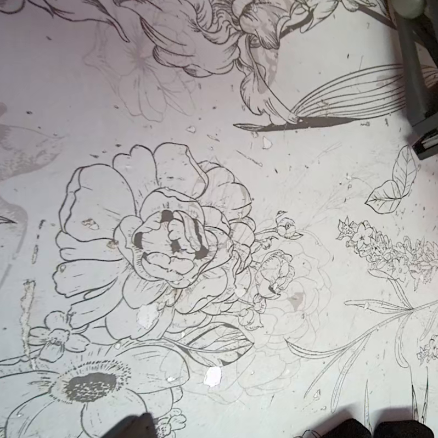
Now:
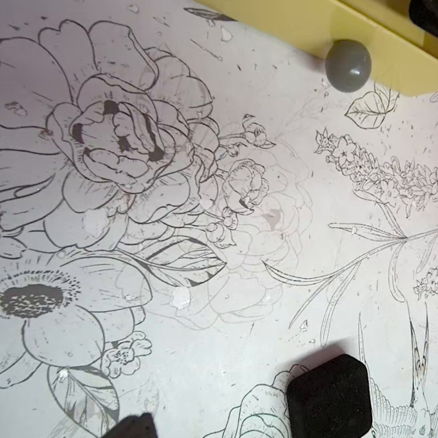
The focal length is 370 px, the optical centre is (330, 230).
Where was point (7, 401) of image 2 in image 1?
out of view
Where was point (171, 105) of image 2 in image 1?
[217, 209]
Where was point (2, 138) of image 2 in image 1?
[77, 250]
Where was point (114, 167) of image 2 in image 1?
[166, 266]
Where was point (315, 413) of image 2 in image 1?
out of view
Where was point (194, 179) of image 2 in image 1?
[231, 271]
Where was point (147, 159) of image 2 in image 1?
[193, 258]
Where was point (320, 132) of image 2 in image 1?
[342, 220]
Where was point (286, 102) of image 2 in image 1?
[314, 197]
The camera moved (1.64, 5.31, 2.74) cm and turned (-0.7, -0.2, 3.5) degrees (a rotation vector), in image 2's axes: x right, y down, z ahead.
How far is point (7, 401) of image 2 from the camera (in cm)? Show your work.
Match in image 1: out of view, so can't triangulate
Depth ~ 17.0 cm
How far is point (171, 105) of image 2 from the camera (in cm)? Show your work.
Match in image 1: (217, 209)
Lens distortion: small, but non-square pixels can throw off triangulation
Depth ~ 20.1 cm
